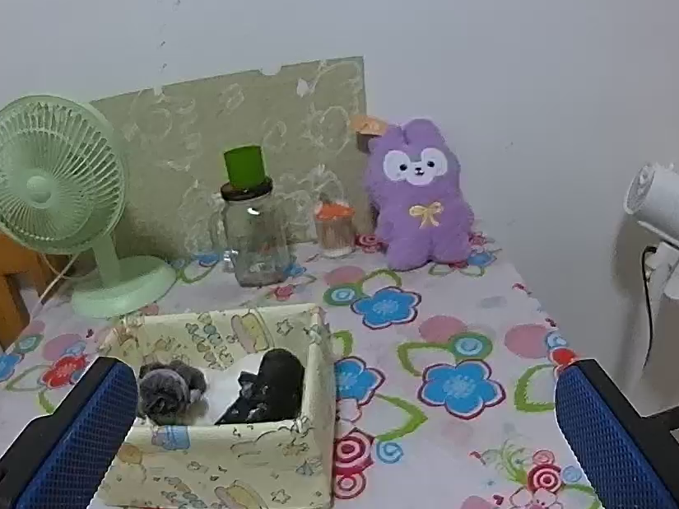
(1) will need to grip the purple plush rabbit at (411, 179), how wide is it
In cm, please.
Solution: It measures about 11.7cm.
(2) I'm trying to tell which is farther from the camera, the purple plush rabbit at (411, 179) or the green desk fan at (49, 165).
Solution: The purple plush rabbit sits farther back.
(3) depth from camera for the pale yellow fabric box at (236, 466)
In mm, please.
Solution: Estimated at 311mm.
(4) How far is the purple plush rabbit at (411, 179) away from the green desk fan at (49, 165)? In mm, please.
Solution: roughly 469mm
